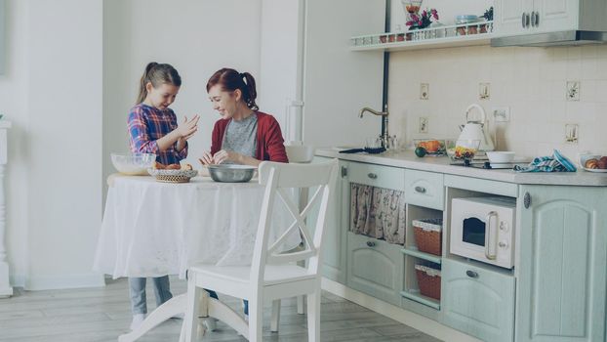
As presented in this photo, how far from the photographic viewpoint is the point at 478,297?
3912 millimetres

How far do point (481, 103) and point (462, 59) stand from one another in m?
0.31

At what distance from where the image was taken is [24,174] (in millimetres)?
5059

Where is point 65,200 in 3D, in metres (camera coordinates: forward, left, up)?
(5.04, 1.38, -0.17)

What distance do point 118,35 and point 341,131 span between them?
4.92 feet

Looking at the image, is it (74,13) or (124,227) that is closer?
(124,227)

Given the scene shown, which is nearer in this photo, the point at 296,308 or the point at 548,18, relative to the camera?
the point at 548,18

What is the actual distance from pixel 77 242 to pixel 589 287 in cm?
290

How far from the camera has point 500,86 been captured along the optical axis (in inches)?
182

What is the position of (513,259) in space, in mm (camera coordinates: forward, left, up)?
(3711, -898, -377)

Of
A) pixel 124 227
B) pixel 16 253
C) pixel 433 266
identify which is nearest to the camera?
pixel 124 227

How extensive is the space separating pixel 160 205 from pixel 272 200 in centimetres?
58

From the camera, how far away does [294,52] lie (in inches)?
209

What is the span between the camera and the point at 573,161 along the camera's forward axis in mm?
4191

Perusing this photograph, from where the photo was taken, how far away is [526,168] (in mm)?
3762

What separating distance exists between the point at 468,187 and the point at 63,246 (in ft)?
8.01

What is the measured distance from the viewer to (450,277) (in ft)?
13.4

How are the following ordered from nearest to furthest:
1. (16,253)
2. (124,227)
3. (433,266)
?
(124,227) < (433,266) < (16,253)

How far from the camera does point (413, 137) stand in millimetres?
5301

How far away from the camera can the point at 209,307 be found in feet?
12.8

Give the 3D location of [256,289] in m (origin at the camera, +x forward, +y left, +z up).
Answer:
(3.28, 0.18, -0.45)

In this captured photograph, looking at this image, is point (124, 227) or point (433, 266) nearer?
point (124, 227)

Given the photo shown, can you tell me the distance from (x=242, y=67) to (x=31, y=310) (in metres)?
2.12
